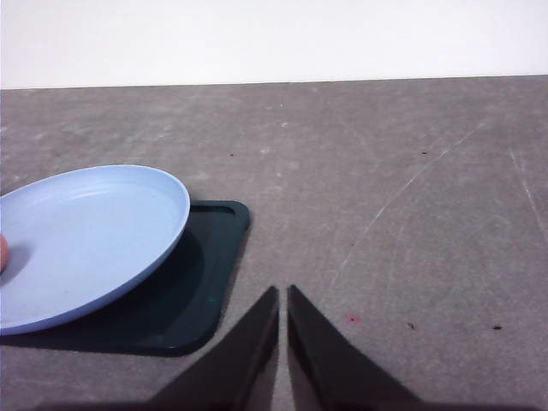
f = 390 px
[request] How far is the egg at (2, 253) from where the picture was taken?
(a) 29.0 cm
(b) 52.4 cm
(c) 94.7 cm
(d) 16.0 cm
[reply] (a)
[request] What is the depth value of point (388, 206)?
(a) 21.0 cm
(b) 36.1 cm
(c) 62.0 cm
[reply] (b)
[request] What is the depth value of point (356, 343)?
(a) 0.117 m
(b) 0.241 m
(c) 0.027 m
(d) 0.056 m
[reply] (b)
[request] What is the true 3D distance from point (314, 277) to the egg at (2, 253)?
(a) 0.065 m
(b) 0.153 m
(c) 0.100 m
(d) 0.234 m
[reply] (d)
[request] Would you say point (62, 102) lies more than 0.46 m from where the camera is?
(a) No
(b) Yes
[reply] (b)
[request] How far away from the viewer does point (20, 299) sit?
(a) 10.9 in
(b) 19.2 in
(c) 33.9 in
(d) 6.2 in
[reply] (a)
